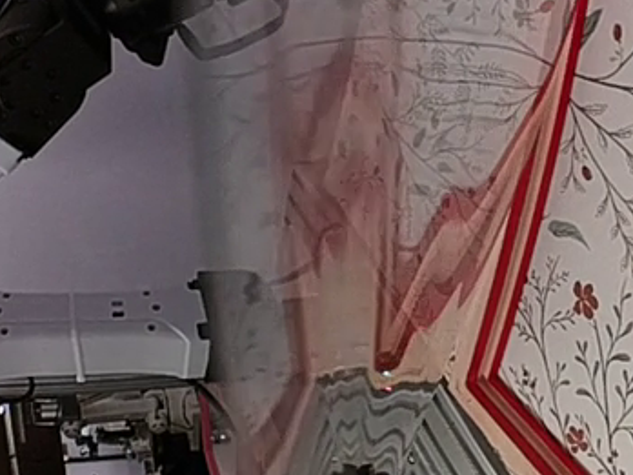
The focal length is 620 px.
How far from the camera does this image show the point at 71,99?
0.936 feet

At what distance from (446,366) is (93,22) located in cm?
30.6

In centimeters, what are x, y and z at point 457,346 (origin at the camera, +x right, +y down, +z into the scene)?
(8.8, 7.0, 38.2)

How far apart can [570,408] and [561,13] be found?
8.13 inches

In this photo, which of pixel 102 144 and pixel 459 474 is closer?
pixel 459 474

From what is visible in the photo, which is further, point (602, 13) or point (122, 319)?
point (122, 319)

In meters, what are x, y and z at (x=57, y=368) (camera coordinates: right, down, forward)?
(-0.190, 0.098, 0.423)

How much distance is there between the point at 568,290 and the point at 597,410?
0.214 ft

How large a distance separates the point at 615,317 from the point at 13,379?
1.299ft

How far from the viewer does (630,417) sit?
0.868ft

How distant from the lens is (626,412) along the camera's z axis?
0.875 ft

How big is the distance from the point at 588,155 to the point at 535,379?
131 mm

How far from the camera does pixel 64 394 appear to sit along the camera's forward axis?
44.3 centimetres

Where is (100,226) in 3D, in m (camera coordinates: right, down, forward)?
(-0.236, -0.009, 0.654)

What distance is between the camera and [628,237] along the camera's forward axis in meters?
0.263

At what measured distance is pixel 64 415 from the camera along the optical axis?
3.119ft

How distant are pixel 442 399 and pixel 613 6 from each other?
0.949 feet

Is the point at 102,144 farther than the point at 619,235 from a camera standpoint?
Yes

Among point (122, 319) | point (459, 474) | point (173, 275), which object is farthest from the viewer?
point (173, 275)

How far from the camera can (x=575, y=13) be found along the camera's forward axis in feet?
0.921

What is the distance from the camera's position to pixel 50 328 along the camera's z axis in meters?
0.415

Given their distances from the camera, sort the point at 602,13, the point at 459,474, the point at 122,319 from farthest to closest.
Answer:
the point at 122,319, the point at 459,474, the point at 602,13

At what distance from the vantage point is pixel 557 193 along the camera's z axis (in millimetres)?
309
